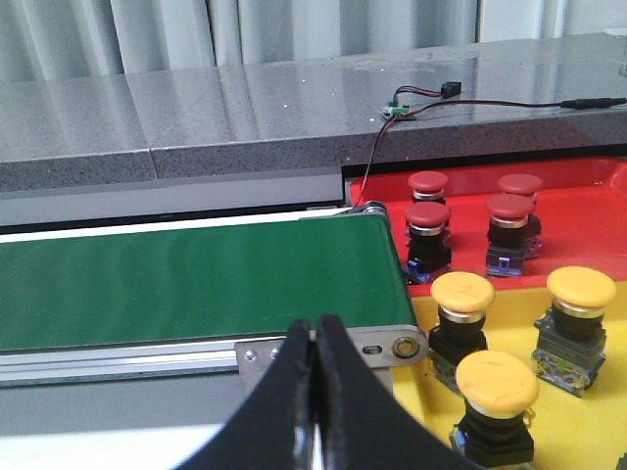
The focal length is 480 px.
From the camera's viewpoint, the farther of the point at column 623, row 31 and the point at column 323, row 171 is the point at column 623, row 31.
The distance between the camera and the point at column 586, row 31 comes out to 1092 millimeters.
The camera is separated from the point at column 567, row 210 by 538 millimeters.
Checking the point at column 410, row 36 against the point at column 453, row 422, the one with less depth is the point at column 453, row 422.
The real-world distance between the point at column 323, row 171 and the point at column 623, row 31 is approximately 884 millimeters.
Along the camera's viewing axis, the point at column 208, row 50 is 1135 millimeters out.
